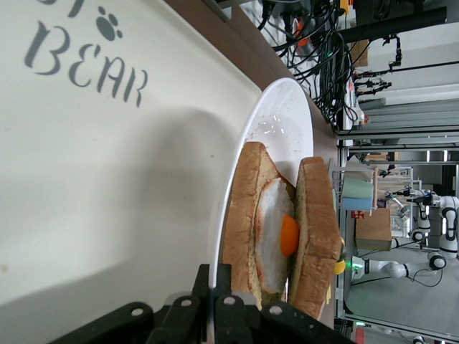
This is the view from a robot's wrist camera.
- Can you estimate how long the egg slice is? A rough figure will do.
- about 8 cm
- Can you measure the bread at pixel 319,247 to the egg slice at pixel 275,203? A rough figure will do.
- about 4 cm
- The egg slice or the bread at pixel 319,247, which one's closer?
- the bread
